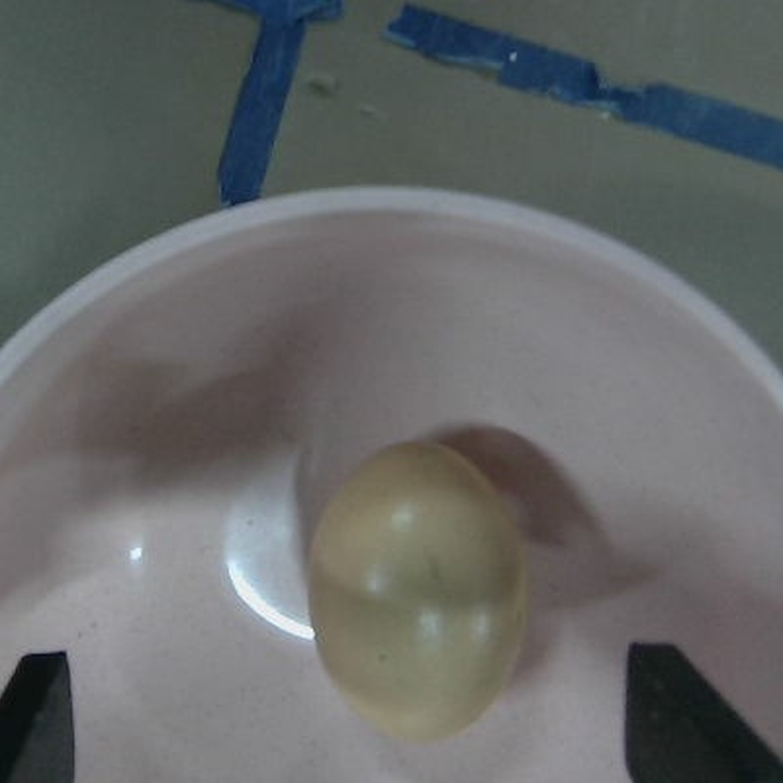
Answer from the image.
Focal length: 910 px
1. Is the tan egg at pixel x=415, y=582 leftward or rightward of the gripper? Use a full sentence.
To reach the tan egg at pixel x=415, y=582, the hand has to go right.
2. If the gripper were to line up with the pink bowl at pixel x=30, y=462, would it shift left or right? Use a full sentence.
Horizontally, the pink bowl at pixel x=30, y=462 is offset from the gripper to the left.
